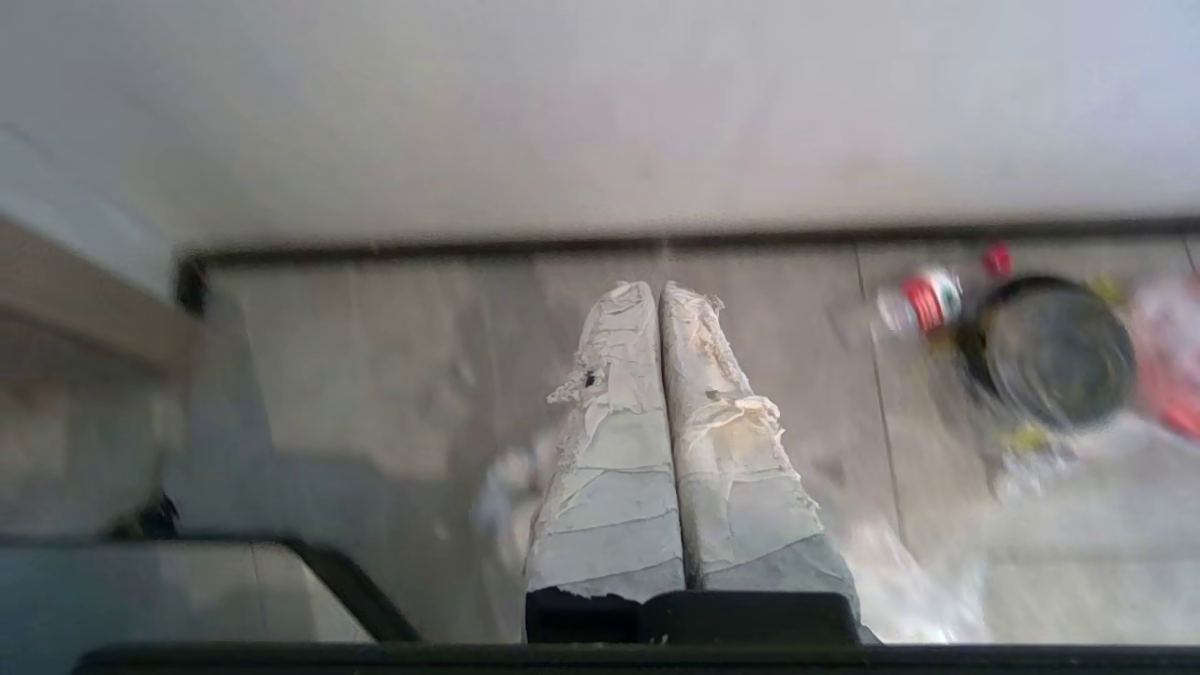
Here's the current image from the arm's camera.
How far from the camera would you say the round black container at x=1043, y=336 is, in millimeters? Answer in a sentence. The distance from the camera to the round black container at x=1043, y=336 is 634 millimeters.
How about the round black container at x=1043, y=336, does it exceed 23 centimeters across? No
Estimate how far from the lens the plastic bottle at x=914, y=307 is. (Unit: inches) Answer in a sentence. Seen from the camera, the plastic bottle at x=914, y=307 lies at a depth of 25.8 inches.
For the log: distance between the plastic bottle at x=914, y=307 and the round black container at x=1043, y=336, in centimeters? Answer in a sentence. The actual distance between the plastic bottle at x=914, y=307 and the round black container at x=1043, y=336 is close to 13.3 centimeters.
